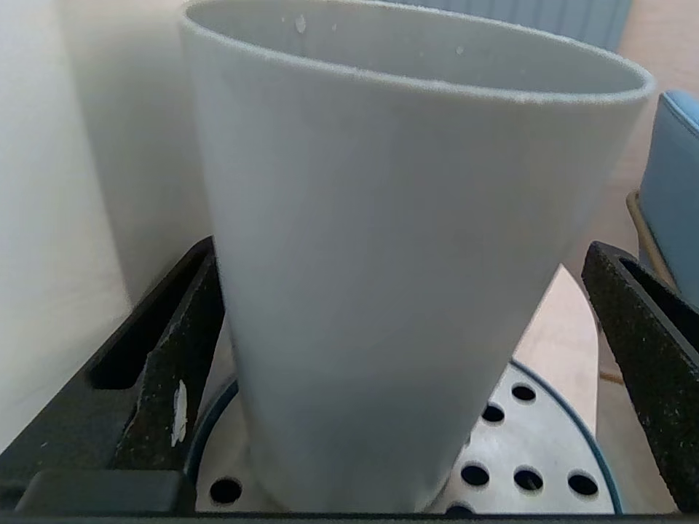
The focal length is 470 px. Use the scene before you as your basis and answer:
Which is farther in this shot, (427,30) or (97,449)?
(427,30)

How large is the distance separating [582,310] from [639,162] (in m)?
0.855

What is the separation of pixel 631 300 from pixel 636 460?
1263 mm

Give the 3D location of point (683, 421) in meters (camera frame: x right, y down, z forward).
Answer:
(0.061, 0.029, 0.083)

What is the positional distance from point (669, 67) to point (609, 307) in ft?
3.295

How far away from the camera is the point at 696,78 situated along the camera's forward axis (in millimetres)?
863

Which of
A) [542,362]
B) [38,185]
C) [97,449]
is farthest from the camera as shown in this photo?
[542,362]

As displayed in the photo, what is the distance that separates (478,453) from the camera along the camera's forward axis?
141mm

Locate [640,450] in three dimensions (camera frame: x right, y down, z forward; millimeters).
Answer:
(706, 459, 1108)

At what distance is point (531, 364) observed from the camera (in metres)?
0.251

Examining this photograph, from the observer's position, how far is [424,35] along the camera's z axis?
11.3 centimetres

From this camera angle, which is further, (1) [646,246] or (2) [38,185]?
(1) [646,246]

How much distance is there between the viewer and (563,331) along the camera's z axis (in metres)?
0.277

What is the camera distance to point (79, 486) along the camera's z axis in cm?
6.3

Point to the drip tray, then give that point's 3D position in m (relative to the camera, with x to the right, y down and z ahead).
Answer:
(534, 443), at (0.059, 0.058, 0.148)

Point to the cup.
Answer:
(395, 255)

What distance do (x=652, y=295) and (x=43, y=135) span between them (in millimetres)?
131

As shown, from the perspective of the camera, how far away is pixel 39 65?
8.4cm

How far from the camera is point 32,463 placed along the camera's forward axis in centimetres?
6.9
